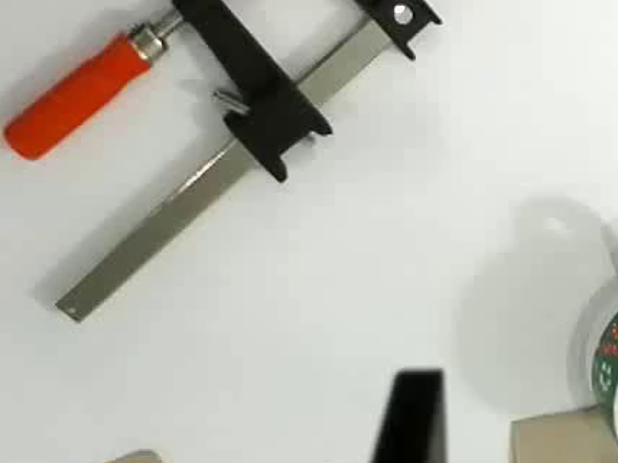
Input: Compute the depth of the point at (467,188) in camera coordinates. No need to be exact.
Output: approximately 61cm
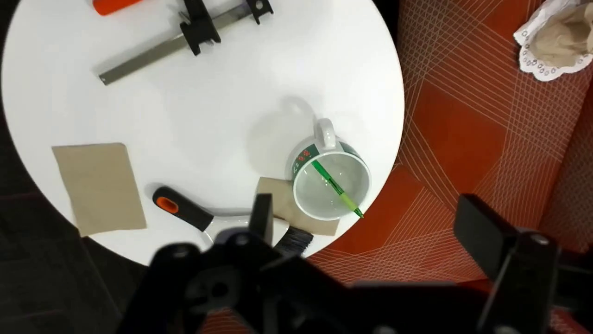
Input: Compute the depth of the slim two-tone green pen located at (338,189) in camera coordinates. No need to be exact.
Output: approximately 55cm
